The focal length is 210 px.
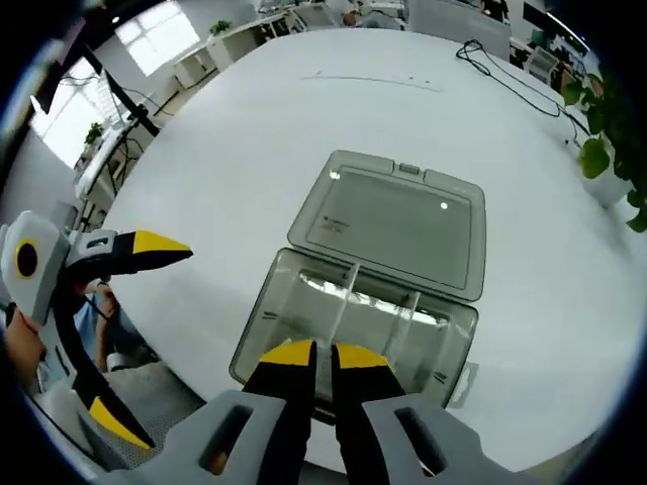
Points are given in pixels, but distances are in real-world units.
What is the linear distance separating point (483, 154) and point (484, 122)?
9.3 centimetres

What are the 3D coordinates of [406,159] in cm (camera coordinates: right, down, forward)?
(10.0, -10.7, 23.0)

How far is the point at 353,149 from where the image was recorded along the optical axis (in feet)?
0.819

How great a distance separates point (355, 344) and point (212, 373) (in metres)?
0.159

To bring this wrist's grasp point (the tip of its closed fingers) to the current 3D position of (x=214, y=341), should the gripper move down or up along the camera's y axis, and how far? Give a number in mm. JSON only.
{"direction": "down", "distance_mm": 40}

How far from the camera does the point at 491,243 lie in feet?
0.574

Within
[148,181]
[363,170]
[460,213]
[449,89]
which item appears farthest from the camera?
[148,181]

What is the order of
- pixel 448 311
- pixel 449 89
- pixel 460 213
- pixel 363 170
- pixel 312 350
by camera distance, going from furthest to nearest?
pixel 449 89, pixel 363 170, pixel 460 213, pixel 448 311, pixel 312 350

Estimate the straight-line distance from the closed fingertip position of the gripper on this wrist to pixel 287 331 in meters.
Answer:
0.072

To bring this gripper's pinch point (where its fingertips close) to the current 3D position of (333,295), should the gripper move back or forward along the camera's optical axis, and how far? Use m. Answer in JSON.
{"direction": "forward", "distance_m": 0.065}

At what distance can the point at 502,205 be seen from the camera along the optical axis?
185mm

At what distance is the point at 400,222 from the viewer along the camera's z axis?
17.9 centimetres

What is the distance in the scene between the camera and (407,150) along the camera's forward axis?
234 mm

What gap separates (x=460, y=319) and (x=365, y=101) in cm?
33.4

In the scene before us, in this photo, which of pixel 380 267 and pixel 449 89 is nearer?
pixel 380 267

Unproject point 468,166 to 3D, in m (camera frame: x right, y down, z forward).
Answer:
(0.182, -0.102, 0.211)

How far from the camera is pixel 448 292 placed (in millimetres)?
135

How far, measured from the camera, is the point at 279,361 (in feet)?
0.280

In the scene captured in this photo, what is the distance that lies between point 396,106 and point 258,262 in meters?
0.305

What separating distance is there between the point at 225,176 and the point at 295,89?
0.786ft

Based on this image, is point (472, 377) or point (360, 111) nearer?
point (472, 377)

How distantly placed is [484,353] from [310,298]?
0.589ft

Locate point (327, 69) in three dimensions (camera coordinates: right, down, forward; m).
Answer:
(0.006, -0.406, 0.363)

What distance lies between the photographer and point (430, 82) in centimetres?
29.1

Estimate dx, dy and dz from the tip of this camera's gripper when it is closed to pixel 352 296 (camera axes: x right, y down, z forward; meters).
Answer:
(0.021, -0.018, 0.061)

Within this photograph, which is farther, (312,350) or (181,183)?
(181,183)

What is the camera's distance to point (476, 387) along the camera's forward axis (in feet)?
0.426
